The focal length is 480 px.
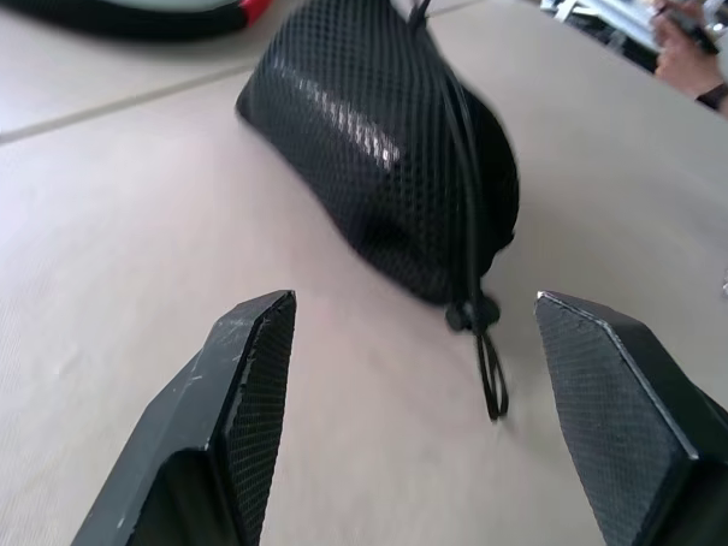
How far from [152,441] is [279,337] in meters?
0.030

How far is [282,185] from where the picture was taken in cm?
21.9

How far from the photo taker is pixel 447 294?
7.41 inches

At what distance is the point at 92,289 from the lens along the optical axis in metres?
0.159

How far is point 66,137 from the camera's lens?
0.199 meters

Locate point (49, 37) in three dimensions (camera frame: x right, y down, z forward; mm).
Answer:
(-158, -119, 238)

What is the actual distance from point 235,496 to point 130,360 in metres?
0.102

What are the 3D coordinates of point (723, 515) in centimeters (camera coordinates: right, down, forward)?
(4.3, 2.9, 5.6)

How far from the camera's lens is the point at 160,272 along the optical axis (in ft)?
0.561

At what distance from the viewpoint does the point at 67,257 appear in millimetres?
165

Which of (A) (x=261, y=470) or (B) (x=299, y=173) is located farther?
(B) (x=299, y=173)

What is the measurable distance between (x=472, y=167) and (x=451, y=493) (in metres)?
0.116

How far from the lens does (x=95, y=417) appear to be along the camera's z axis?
134 millimetres

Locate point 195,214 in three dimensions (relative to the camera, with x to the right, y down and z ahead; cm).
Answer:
(-6.9, -2.4, 19.4)

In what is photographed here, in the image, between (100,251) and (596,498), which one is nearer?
(596,498)

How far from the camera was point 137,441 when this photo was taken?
62mm

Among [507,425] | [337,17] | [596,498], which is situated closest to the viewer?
[596,498]

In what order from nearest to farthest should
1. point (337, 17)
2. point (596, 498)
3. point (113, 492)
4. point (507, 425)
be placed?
point (113, 492)
point (596, 498)
point (507, 425)
point (337, 17)

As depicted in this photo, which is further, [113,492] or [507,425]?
[507,425]

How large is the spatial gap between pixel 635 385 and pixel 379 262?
0.139 m

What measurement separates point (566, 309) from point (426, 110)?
0.398 feet

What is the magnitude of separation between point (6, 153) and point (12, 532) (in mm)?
143

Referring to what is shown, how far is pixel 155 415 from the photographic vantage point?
0.212 ft
